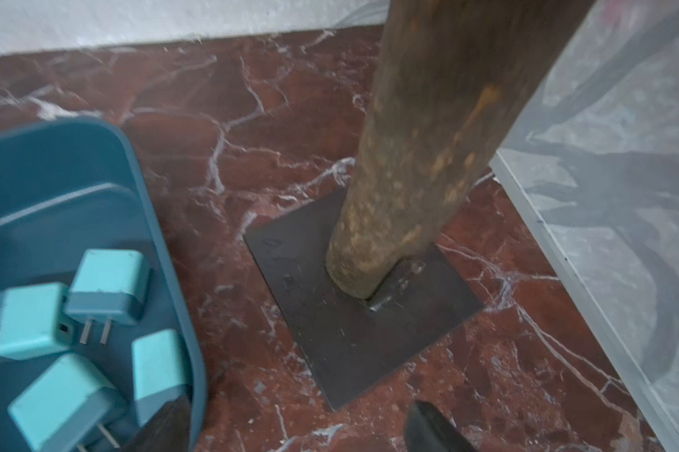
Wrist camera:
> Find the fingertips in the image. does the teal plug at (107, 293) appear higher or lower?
Higher.
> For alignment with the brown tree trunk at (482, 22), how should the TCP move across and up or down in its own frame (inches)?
Right 1.8 inches / up 3.9 inches.
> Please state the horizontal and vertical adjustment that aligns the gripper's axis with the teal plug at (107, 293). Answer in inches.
Left 5.1 inches / down 1.5 inches.
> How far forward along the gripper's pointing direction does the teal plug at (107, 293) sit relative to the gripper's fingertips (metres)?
0.109 metres.
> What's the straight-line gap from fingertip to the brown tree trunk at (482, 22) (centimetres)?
11.2 centimetres.
